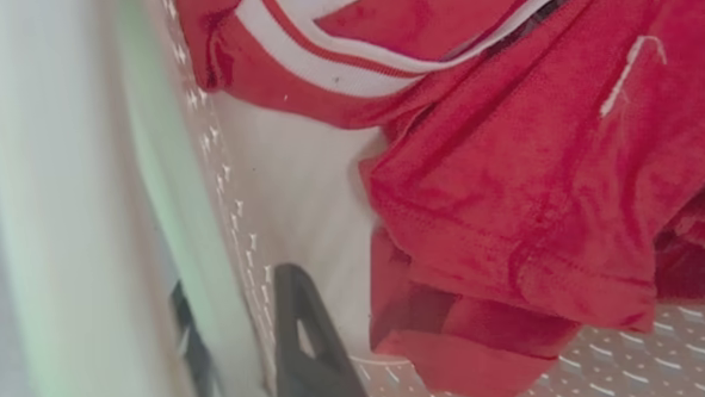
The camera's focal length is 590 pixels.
How far away does the point at <356, 24> sit from the point where this was shot? Reply in plain English.
Answer:
The camera is 0.193m from the point at <356, 24>.
How far away does the point at <383, 284> sit from the point where this was shot? Reply in plain English.
Answer:
The camera is 0.228m from the point at <383, 284>.
How far away does the point at <272, 86> sit from the point where this was shot? Reply in plain English.
Answer:
The camera is 0.201m from the point at <272, 86>.
How far away does the point at <614, 119> sit from the point where this was shot? Reply in plain English.
Answer:
The camera is 0.199m from the point at <614, 119>.
How far away does the point at <316, 155> sit from the point where this was shot? Reply in plain English.
Answer:
The camera is 0.218m from the point at <316, 155>.
How far away does the point at <247, 85> sit from the point where this was shot? Reply in plain English.
Answer:
The camera is 0.200m from the point at <247, 85>.
